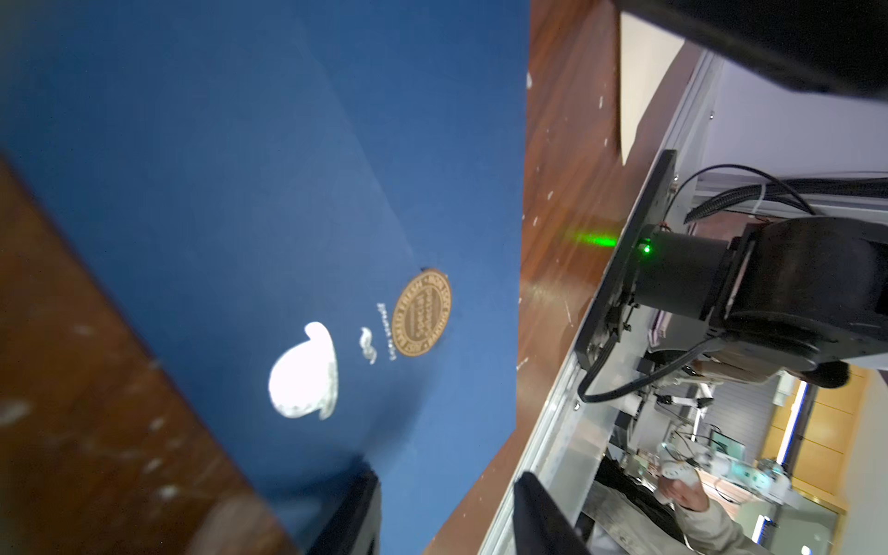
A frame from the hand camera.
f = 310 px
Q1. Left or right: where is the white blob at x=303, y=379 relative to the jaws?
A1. To grasp the white blob at x=303, y=379, the jaws have to slide left.

